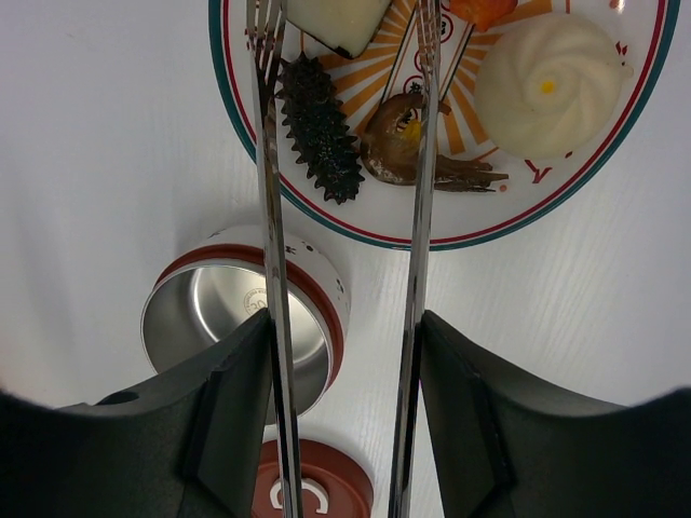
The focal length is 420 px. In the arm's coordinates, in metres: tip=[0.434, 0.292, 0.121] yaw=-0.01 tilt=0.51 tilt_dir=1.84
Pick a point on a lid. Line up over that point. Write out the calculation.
Lid: at (337, 486)
Going straight down, the gripper lands at: (371, 239)
Error right in the image ~ -0.026 m
Error up in the image ~ -0.208 m
Image right, in the arm's axes = (cos(yaw), sin(yaw)) = (cos(-0.01), sin(-0.01)) = (1.000, -0.010)
Image up, in the arm's axes = (-sin(yaw), cos(yaw)) = (0.010, 1.000)
Move = error right * image right + error up * image up = -0.026 * (1.000, -0.010) + (-0.208) * (0.010, 1.000) = (-0.028, -0.208) m
Goal = tip + move = (0.434, 0.292) + (-0.028, -0.208) = (0.406, 0.084) m
Length of the move = sqrt((-0.028)**2 + (-0.208)**2) = 0.210 m
Lined up already (within 0.02 m)? 0.210 >= 0.02, so no
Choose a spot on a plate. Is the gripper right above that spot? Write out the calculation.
Plate: at (466, 218)
Going straight down, the gripper lands at: (371, 239)
Error right in the image ~ 0.050 m
Error up in the image ~ 0.011 m
Image right, in the arm's axes = (cos(yaw), sin(yaw)) = (cos(-0.01), sin(-0.01)) = (1.000, -0.010)
Image up, in the arm's axes = (-sin(yaw), cos(yaw)) = (0.010, 1.000)
Move = error right * image right + error up * image up = 0.050 * (1.000, -0.010) + 0.011 * (0.010, 1.000) = (0.050, 0.010) m
Goal = tip + move = (0.434, 0.292) + (0.050, 0.010) = (0.484, 0.302) m
Length of the move = sqrt(0.050**2 + 0.010**2) = 0.051 m
Lined up (within 0.02 m)? 0.051 >= 0.02, so no
